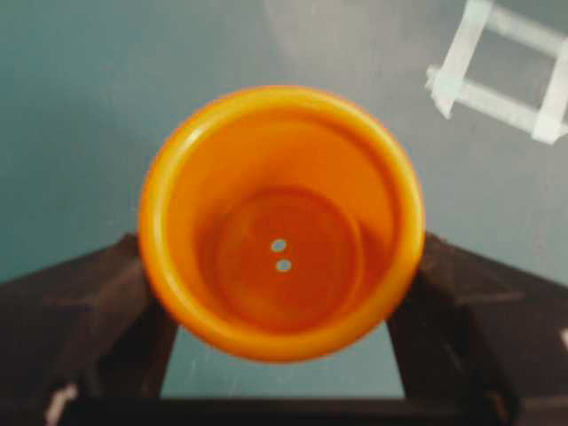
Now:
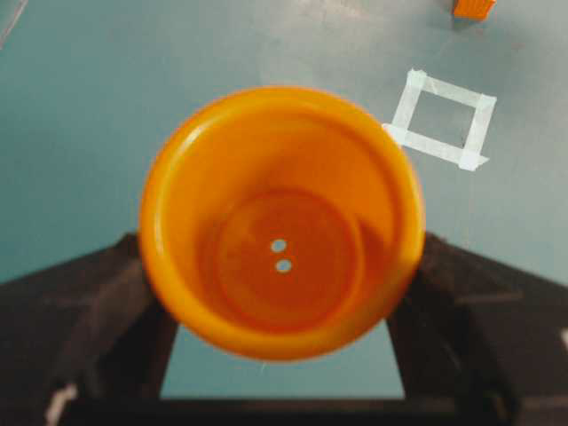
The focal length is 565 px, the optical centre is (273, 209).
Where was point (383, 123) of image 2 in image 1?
[430, 68]
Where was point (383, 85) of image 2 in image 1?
[432, 16]
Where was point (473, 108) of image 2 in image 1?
[553, 59]
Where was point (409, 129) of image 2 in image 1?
[465, 79]
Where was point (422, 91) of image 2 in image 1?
[485, 30]
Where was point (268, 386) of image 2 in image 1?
out of view
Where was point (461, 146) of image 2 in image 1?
[536, 110]
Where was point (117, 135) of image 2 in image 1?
[46, 53]
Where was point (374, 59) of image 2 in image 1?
out of view
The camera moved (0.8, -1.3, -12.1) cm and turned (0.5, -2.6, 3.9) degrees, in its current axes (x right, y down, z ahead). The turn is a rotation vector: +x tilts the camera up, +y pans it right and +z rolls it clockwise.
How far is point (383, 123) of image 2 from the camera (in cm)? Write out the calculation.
Match in image 1: (430, 68)
Lens distortion: small
Without the rotation = (430, 68) rotated by (-0.5, 2.6, -3.9) degrees = (448, 60)
Parallax in x = 448 - 383 = 65 px
Pixels from centre = 448 - 273 = 175 px
Depth = (focal length * move right - pixels from centre * move ahead) / parallax = (565 * 0.8 - 175 * (-12.1)) / 65 = (452 - (-2117.5)) / 65 = 2569.5 / 65 = 39.5 cm
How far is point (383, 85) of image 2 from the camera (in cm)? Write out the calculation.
Match in image 1: (432, 16)
Lens distortion: small
Without the rotation = (432, 16) rotated by (-0.5, 2.6, -3.9) degrees = (446, 8)
Parallax in y = 8 - 85 = -77 px
Pixels from centre = 8 - 209 = -201 px
Depth = (focal length * move down - pixels from centre * move ahead) / parallax = (565 * (-1.3) - (-201) * (-12.1)) / (-77) = (-734.5 - 2432.1) / (-77) = -3166.6 / (-77) = 41.1 cm
